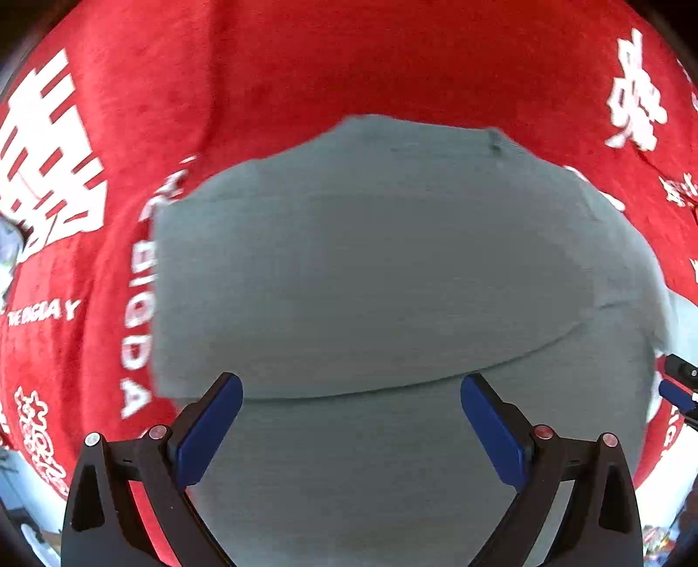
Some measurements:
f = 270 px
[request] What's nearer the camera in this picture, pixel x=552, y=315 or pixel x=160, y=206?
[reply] pixel x=552, y=315
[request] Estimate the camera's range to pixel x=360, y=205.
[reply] about 18.8cm
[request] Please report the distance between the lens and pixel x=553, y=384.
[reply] about 14.4cm
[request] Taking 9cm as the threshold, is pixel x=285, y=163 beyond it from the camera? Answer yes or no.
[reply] yes
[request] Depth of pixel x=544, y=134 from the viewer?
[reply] about 20.7cm
